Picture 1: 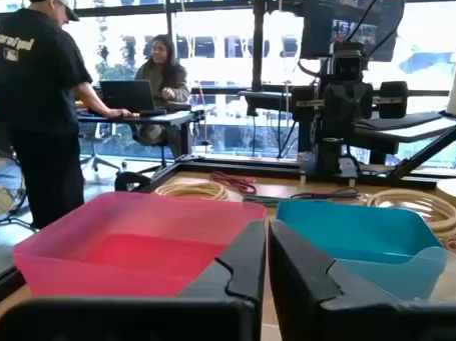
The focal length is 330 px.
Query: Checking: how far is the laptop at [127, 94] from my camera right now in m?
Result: 2.39m
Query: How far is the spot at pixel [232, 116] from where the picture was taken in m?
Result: 3.43m
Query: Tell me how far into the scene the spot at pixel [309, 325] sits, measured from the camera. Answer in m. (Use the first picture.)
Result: 0.06m
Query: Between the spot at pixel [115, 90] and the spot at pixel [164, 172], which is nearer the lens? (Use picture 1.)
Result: the spot at pixel [164, 172]
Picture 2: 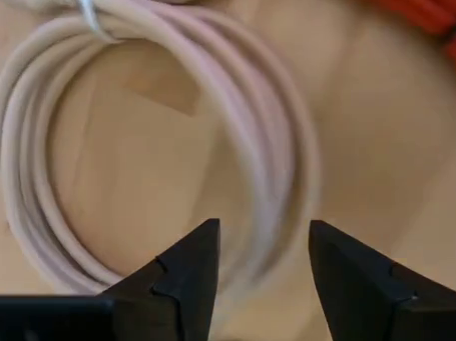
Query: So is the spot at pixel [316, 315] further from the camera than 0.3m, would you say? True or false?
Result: false
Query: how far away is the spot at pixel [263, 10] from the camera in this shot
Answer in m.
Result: 0.12m
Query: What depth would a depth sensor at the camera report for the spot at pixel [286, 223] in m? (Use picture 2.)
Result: 0.13m
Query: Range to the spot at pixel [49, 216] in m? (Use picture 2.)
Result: 0.16m
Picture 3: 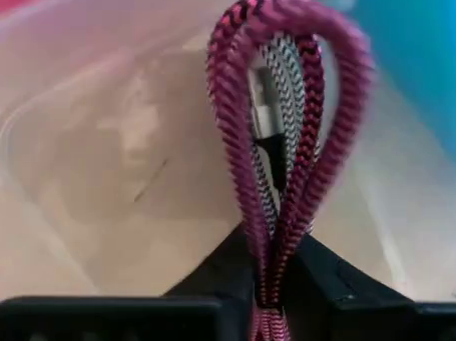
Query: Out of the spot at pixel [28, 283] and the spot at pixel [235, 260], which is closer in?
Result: the spot at pixel [235, 260]
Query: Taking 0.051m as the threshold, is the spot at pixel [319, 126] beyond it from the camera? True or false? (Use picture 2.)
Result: true
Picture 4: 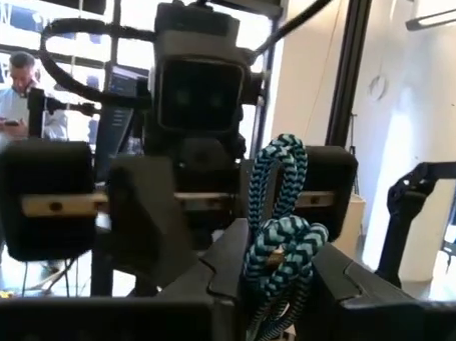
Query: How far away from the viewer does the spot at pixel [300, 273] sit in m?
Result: 0.08m
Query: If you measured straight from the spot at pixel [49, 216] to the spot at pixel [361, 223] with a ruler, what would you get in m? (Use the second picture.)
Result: 0.14m
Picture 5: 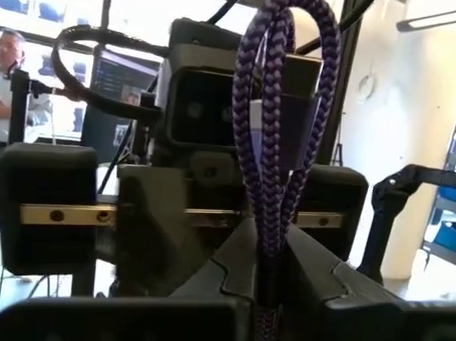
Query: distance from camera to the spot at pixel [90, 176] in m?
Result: 0.16m
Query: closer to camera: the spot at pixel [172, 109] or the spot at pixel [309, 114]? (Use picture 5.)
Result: the spot at pixel [309, 114]
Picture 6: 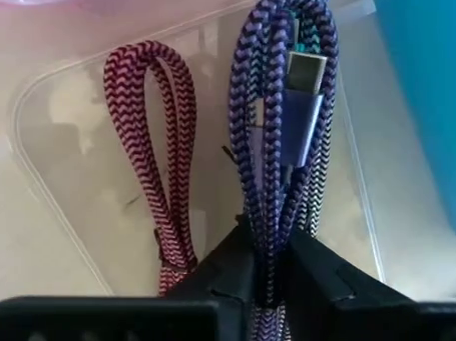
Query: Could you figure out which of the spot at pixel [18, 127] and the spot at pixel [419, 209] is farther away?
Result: the spot at pixel [419, 209]
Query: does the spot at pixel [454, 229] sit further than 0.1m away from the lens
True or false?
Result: true
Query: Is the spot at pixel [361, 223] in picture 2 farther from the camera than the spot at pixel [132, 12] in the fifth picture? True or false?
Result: false
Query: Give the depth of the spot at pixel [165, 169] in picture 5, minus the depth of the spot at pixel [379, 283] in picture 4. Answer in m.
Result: 0.09m
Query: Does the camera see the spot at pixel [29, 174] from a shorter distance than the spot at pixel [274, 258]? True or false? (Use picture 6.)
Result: false
